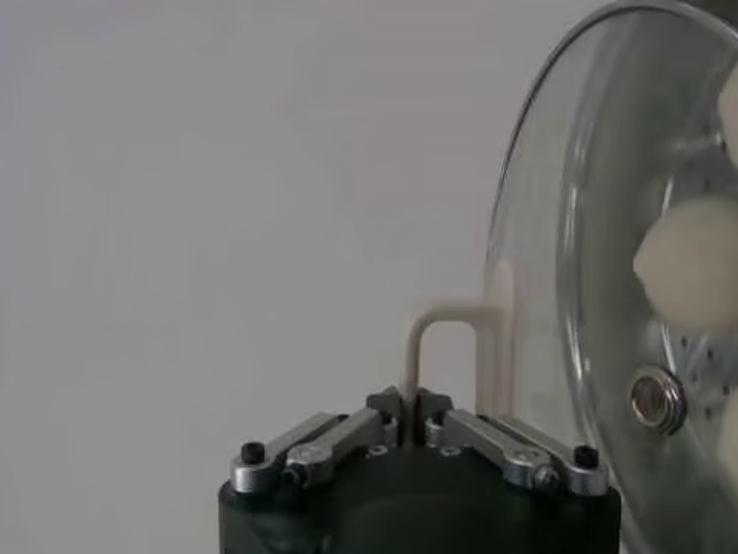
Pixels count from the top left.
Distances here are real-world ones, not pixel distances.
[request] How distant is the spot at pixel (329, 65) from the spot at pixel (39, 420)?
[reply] That's roughly 44.6 centimetres.
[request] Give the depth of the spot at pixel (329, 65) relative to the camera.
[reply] Around 50.4 centimetres.
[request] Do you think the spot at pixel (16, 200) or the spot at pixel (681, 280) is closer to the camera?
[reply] the spot at pixel (681, 280)
